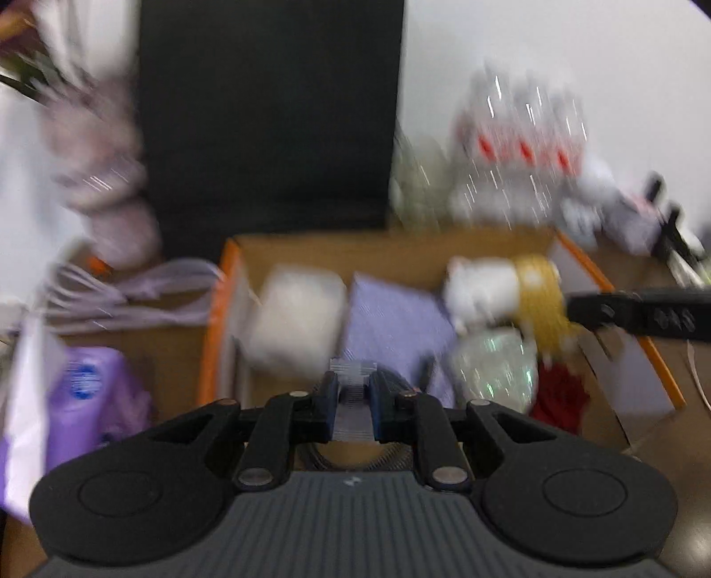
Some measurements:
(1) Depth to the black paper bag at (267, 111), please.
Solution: approximately 25.8 centimetres
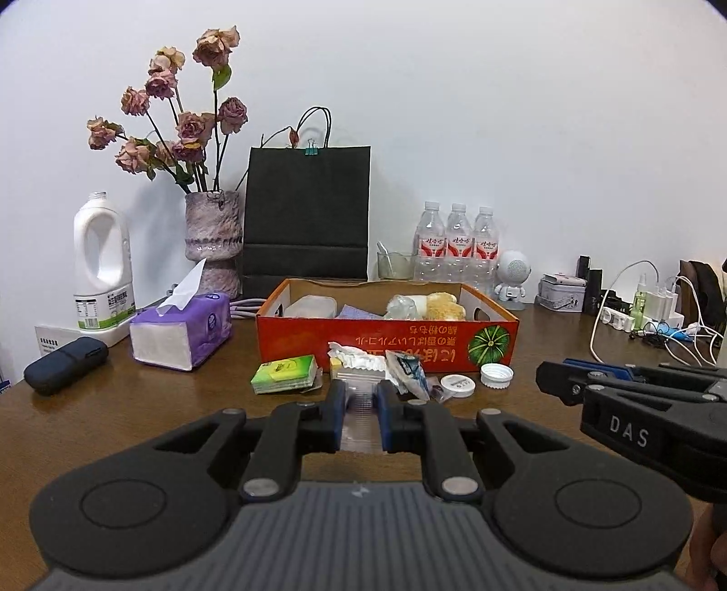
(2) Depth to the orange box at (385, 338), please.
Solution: approximately 39.6 centimetres
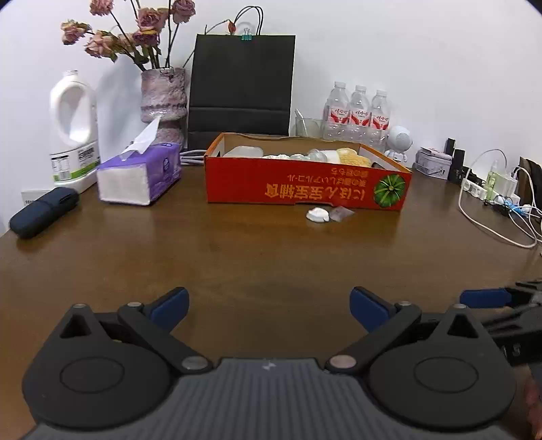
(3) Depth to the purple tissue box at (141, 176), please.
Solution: approximately 32.2 centimetres
